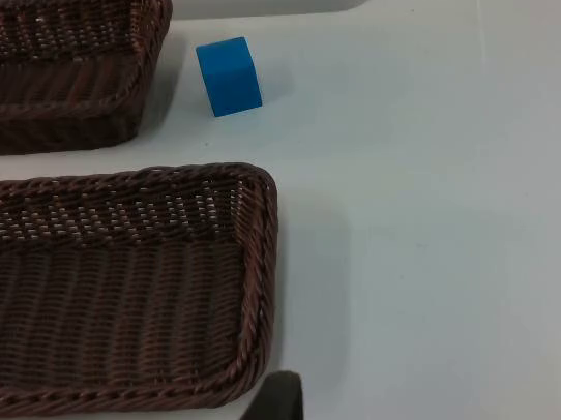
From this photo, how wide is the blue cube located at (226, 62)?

4.9 centimeters

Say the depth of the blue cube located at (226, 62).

59.0 centimeters

